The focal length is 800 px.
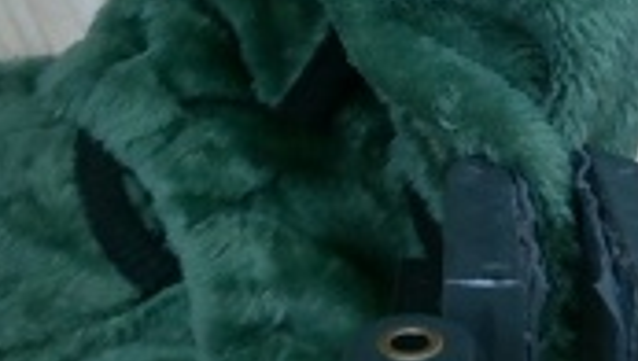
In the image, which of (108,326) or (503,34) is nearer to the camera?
(503,34)

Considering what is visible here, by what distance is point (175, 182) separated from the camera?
172 mm

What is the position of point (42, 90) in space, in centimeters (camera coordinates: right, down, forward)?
(-5.8, -2.0, 18.5)

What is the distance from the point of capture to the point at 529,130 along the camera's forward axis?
0.276 feet

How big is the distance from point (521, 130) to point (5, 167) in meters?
0.13

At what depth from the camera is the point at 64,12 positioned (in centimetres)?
22.4

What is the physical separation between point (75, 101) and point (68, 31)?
4.6 centimetres

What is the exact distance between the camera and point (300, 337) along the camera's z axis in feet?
0.53

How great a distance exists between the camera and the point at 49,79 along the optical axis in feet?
0.61

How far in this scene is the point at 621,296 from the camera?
0.07 m

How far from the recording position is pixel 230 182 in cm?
17.2

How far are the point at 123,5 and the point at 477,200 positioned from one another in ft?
0.42

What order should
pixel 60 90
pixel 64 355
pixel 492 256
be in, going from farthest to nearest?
pixel 60 90 > pixel 64 355 > pixel 492 256

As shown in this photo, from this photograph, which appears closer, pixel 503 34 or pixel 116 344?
pixel 503 34

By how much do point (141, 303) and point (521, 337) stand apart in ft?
0.36

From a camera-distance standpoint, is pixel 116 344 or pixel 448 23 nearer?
pixel 448 23

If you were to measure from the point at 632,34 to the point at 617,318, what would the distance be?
0.04 m

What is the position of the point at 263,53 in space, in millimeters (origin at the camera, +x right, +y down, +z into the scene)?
(-11, -28, 178)

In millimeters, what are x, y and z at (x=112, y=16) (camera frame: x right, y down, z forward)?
(-44, -37, 189)

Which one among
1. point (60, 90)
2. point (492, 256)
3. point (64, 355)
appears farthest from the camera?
point (60, 90)

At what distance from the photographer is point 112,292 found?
165 mm

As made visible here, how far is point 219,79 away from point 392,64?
9.3 cm

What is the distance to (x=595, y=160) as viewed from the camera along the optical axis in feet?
0.29
